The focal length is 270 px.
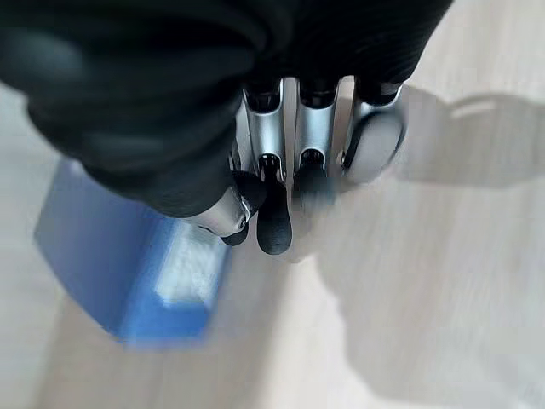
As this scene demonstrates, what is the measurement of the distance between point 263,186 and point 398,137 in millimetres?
56

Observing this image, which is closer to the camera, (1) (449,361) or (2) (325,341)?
(1) (449,361)

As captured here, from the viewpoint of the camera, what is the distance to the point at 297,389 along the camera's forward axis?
13.1 cm

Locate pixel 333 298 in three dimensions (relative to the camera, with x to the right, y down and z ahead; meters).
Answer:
(0.035, 0.040, 0.130)

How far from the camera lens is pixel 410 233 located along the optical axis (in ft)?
0.382

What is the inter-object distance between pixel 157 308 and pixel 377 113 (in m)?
0.136

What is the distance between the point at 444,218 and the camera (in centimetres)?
11.0

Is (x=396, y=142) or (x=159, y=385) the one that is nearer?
(x=396, y=142)

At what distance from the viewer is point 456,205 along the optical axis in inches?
4.29

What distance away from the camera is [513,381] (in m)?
0.087

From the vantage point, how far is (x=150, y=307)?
138 millimetres

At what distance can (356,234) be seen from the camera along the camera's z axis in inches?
5.17

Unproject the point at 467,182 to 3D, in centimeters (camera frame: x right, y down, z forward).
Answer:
(8.4, -1.3, 10.9)

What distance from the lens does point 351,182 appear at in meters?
0.141

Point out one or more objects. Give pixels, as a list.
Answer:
- folder [128, 264]

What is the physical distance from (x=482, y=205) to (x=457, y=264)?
2.4cm

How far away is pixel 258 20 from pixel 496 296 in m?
0.115

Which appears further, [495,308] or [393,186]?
[393,186]
